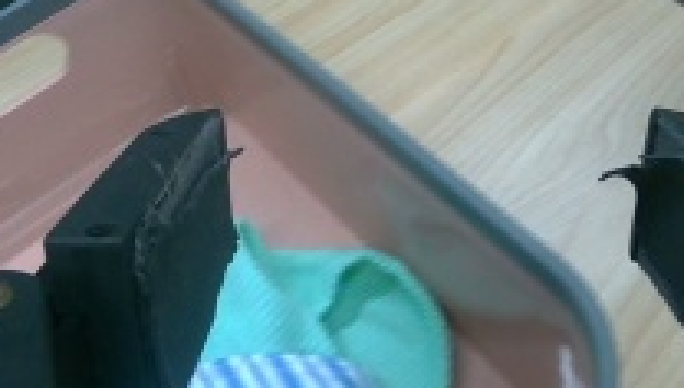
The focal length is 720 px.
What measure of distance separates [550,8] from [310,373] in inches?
8.94

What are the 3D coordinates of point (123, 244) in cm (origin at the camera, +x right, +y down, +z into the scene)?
(-2.2, 0.5, 7.4)

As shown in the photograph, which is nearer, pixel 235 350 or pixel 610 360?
pixel 610 360

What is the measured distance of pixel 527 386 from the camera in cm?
23.7

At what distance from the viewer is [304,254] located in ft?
0.900

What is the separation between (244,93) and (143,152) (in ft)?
0.731

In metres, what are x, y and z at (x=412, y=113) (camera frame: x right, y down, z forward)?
(0.034, -0.038, 0.335)

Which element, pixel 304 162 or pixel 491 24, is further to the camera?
pixel 491 24

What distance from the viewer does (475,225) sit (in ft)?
0.646

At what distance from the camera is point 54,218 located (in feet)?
1.101

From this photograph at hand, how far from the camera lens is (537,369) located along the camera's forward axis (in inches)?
8.79

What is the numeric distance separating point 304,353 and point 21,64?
172 millimetres

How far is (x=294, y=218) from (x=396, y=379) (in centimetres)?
9.0

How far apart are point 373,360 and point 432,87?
0.470 feet

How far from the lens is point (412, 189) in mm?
216

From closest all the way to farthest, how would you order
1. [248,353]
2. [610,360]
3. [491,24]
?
[610,360] < [248,353] < [491,24]

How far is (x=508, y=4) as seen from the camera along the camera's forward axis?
14.36 inches

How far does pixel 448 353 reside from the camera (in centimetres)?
24.5

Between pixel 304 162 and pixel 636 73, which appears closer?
pixel 304 162

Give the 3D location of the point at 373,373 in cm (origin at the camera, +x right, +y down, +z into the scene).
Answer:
(1.1, 6.3, 25.3)

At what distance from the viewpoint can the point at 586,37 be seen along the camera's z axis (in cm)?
34.0

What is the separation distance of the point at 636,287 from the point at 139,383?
0.736 ft

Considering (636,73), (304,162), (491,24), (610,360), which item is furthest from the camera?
(491,24)
